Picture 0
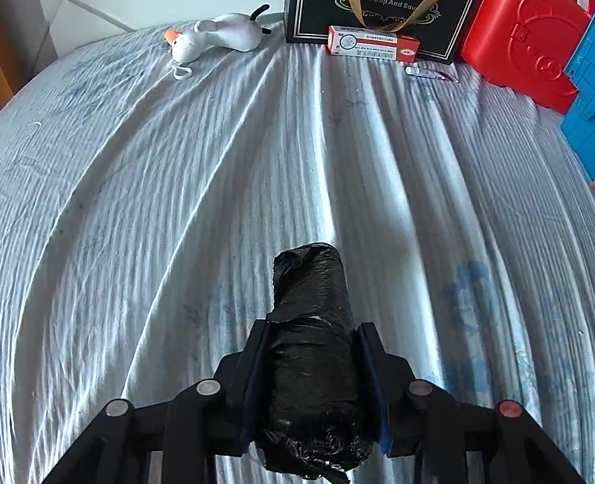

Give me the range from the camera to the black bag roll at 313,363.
3.7 in

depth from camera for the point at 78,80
13.5 in

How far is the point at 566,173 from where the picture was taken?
13.1 in

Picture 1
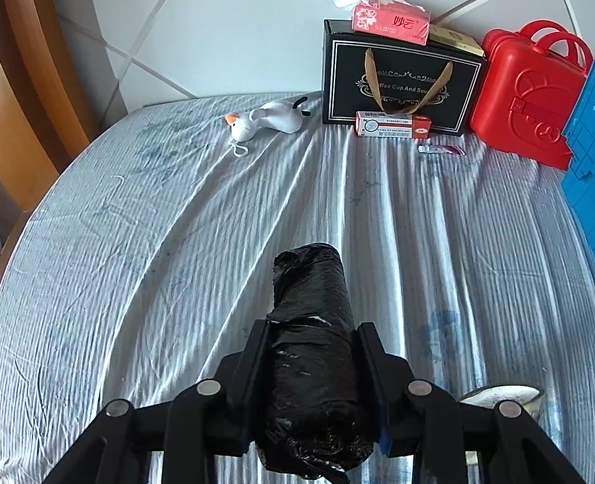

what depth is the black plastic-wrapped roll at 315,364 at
3.7 in

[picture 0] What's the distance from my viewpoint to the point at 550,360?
7.9 in

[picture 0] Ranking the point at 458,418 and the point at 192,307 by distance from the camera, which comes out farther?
the point at 192,307

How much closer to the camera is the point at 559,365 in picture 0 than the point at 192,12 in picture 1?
10.7 in

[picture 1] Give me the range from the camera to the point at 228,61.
22.5 in

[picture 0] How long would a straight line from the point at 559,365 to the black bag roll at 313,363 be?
10.9 in

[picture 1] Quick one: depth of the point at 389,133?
20.4 in

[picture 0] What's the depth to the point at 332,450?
2.9 in

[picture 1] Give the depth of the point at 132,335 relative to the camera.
12.8 in

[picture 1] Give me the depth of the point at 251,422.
3.0 in

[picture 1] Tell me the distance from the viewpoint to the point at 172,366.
12.1 in

